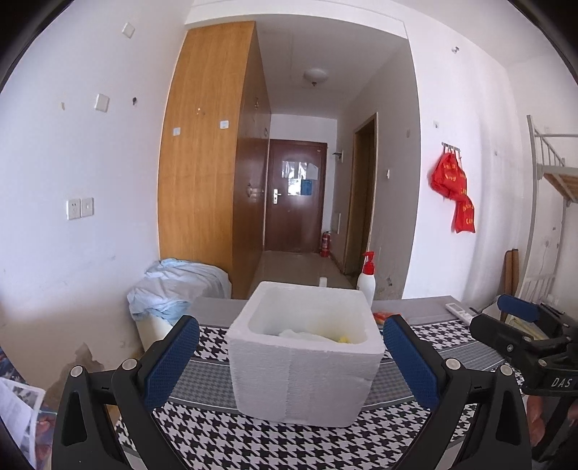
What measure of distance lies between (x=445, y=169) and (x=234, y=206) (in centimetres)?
152.3

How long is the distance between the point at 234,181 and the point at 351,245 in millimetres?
2005

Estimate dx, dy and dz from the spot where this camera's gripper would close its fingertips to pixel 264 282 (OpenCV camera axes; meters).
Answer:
(-0.046, 0.018, 0.258)

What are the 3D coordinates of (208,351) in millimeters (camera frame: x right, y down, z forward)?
(-174, 209, 415)

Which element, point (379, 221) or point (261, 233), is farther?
point (261, 233)

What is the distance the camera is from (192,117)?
1.254 metres

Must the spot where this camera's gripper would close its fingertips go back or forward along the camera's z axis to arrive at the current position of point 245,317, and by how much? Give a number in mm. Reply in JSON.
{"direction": "forward", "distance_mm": 141}

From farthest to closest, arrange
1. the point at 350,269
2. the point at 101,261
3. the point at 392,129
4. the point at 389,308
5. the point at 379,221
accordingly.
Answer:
the point at 350,269 > the point at 379,221 > the point at 392,129 > the point at 101,261 > the point at 389,308

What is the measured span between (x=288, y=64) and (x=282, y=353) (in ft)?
8.897

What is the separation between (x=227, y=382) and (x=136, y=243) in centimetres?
123.7

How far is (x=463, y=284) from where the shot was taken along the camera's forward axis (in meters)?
1.538

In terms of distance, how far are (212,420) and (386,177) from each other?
6.926 ft

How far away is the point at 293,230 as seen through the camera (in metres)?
4.028

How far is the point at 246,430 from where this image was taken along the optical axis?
24.3 cm

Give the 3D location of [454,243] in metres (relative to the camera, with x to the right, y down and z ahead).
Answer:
(1.312, -0.065, 1.436)

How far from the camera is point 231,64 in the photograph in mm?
1153

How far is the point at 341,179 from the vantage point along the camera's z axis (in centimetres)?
331.2

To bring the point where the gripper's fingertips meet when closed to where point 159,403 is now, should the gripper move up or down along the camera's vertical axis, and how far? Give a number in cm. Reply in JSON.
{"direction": "down", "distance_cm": 2.4}

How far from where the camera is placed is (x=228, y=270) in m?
1.549

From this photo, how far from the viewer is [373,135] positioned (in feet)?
7.379

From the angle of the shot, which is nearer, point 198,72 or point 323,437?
point 323,437

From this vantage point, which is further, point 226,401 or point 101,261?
point 101,261

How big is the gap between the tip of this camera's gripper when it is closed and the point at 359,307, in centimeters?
21.6

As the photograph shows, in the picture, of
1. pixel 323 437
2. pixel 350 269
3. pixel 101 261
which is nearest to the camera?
pixel 323 437

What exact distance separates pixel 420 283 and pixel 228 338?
1.677 meters

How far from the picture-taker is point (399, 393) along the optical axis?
0.309 meters

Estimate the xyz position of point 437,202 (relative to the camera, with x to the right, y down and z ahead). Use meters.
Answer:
(1.076, -0.365, 1.352)
